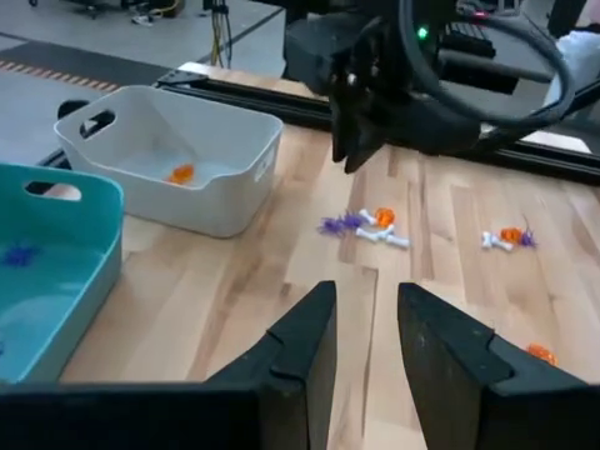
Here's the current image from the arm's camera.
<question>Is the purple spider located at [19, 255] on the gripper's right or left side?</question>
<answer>left</answer>
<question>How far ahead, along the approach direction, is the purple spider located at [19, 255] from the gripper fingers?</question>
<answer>22.0 cm</answer>
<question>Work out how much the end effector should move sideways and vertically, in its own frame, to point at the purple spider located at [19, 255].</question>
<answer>28.2 cm left, 8.5 cm down</answer>
